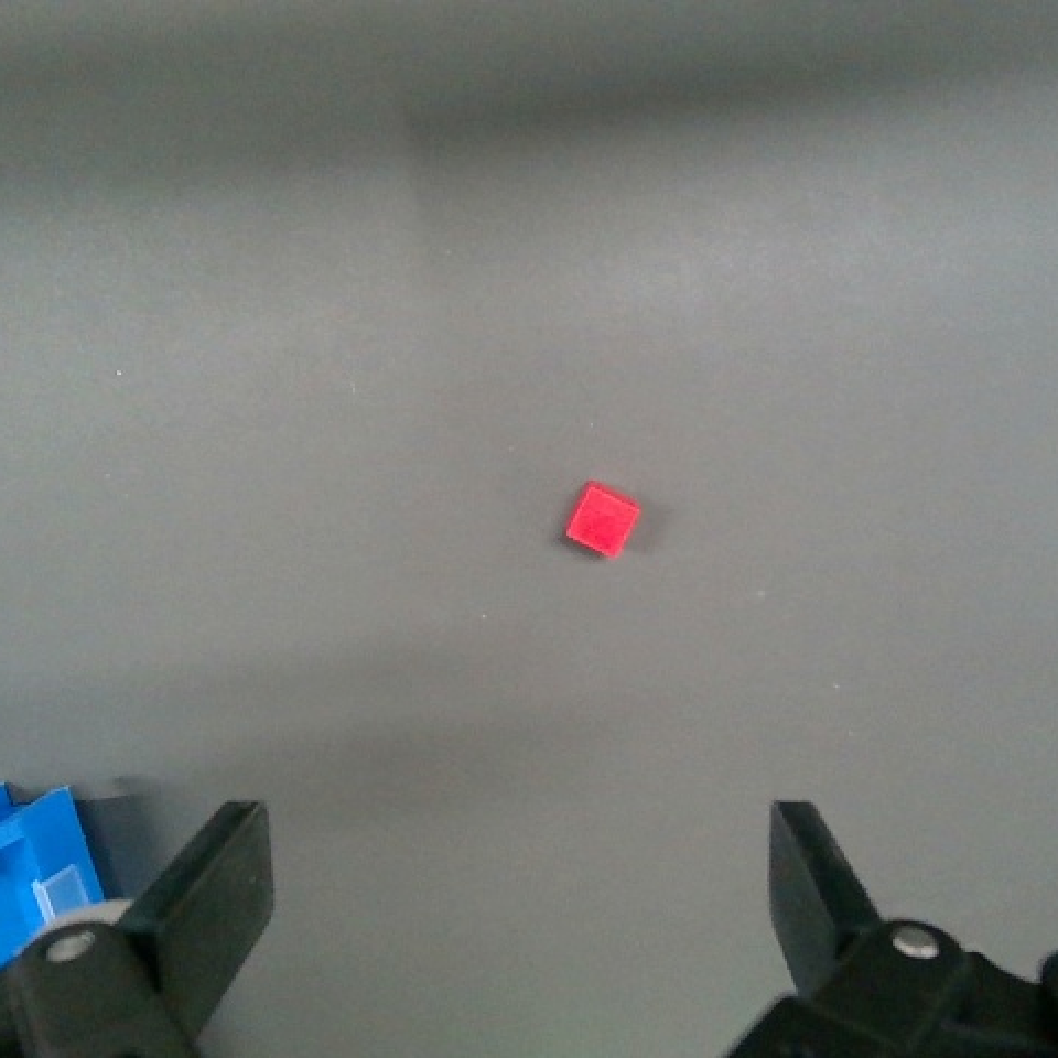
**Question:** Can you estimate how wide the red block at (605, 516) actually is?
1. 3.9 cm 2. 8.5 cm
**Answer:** 1

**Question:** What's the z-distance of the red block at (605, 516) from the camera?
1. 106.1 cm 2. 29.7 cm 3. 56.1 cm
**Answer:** 3

